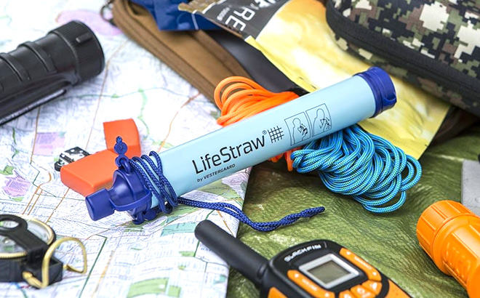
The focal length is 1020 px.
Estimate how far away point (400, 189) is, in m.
0.69
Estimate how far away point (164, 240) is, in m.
0.63
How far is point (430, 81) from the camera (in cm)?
75.3
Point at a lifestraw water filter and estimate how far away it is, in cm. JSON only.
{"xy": [249, 143], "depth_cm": 66.5}
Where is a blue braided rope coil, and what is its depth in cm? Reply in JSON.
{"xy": [361, 168], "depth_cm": 68.9}
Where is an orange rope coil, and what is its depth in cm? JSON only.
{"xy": [248, 103], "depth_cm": 71.7}
